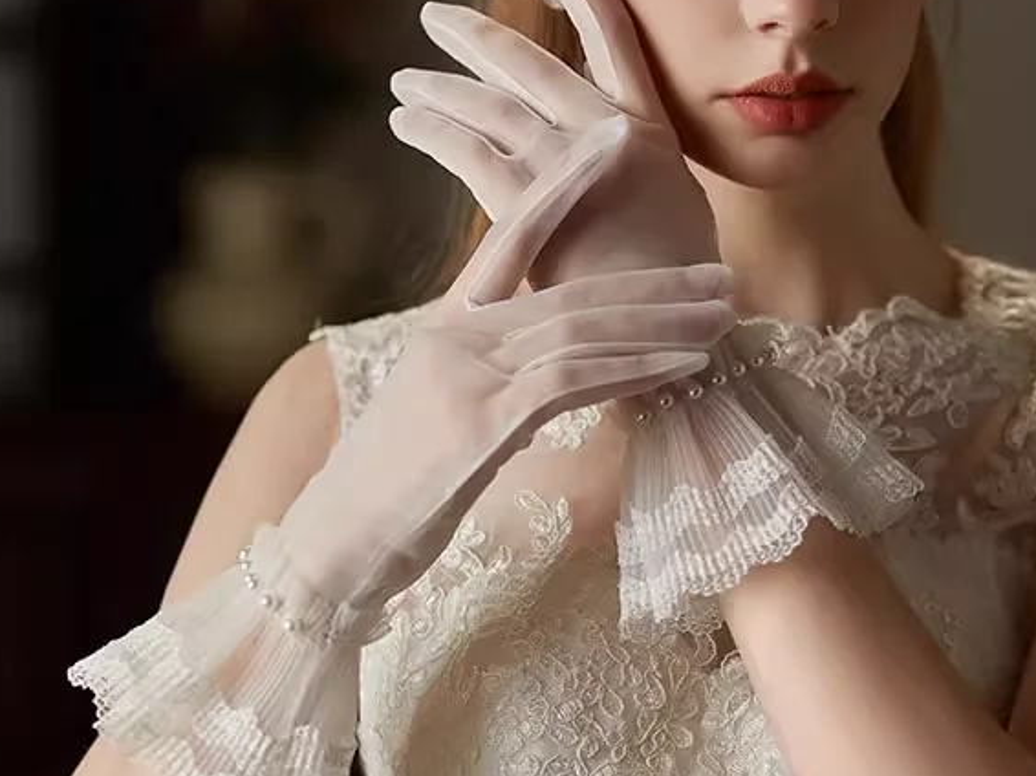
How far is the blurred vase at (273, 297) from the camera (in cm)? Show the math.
Opposite edges: (237, 160), (237, 407)
Physical size ≈ 28.2 cm
Size in pixels = 407 - 160 = 247 px
Focal length ≈ 2570 px
Distance = focal length × physical size / size in pixels = 2570 × 28.2 / 247 = 293.4 cm
